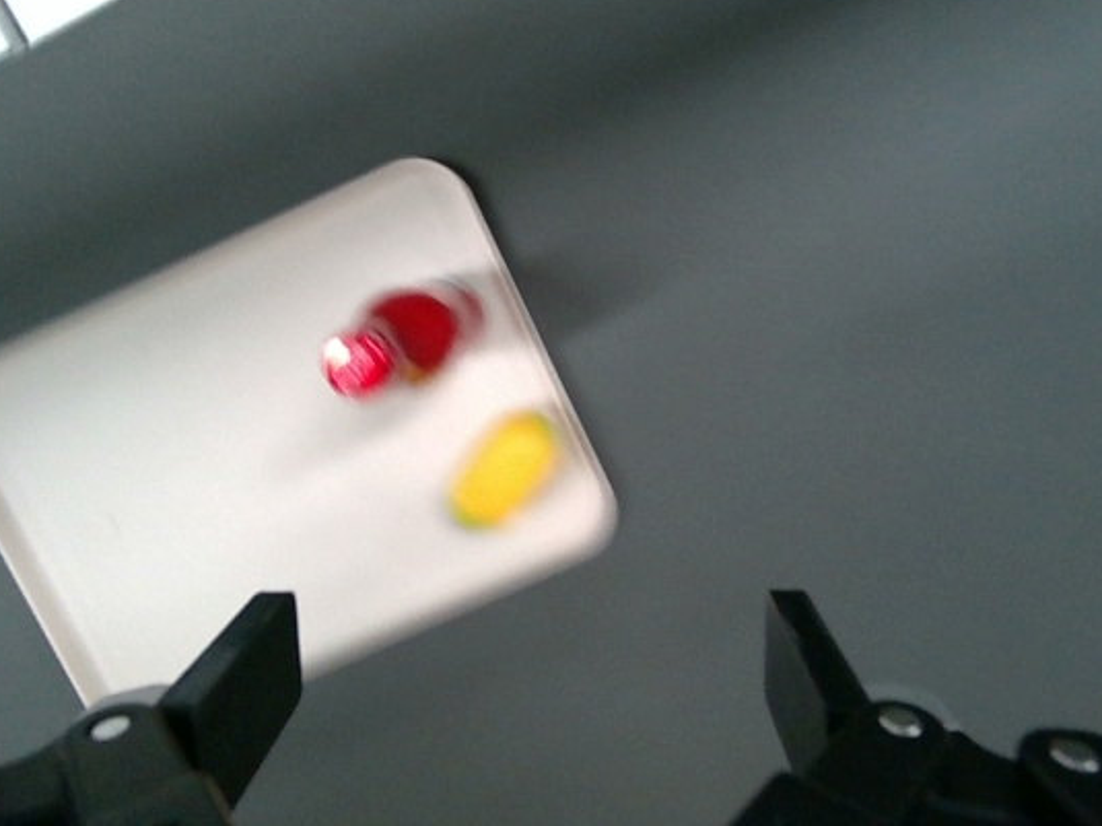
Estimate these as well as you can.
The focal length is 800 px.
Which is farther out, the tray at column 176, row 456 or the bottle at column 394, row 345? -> I think the tray.
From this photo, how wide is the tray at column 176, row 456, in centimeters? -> Something like 39.1 cm.
